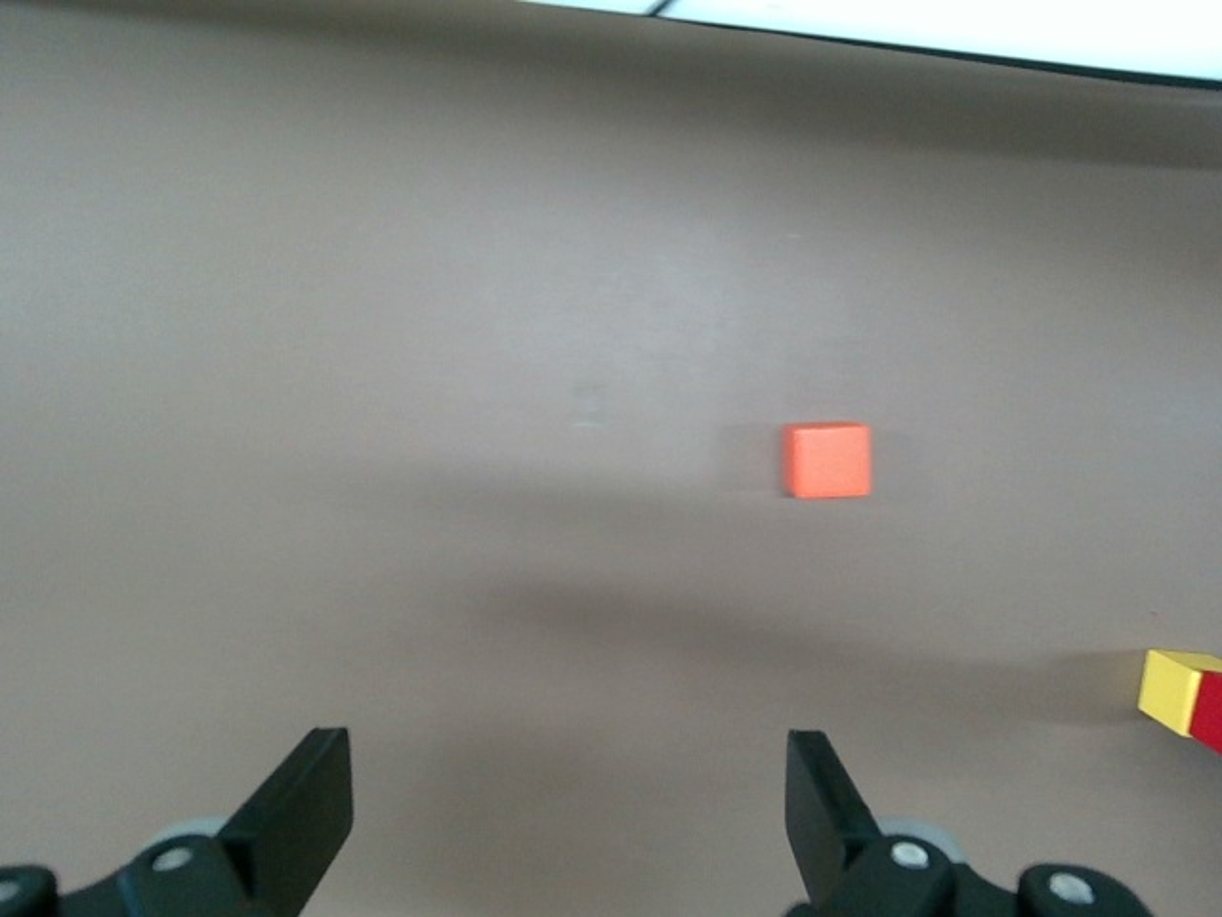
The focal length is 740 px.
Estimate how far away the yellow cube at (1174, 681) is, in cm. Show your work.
True span ≈ 5.5 cm
Endpoints: (1155, 718), (1189, 653)
Span in the image = √((1189 - 1155)² + (718 - 653)²) = 73 px
Distance from the camera = focal length · true span / span in the image = 740 · 5.5 / 73 = 55.8 cm
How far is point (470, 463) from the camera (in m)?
0.56
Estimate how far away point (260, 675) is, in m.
0.58
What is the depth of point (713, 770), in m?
0.58
